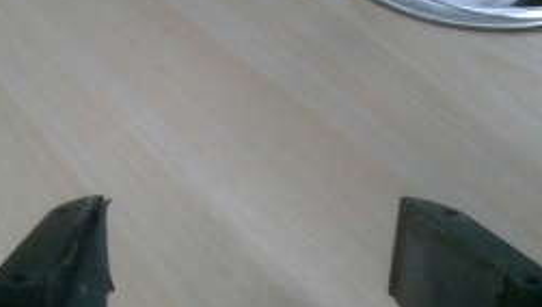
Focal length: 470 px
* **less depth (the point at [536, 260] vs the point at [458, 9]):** The point at [536, 260].
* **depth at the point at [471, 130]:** 17.4 centimeters.
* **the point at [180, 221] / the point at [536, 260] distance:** 10.8 centimeters.
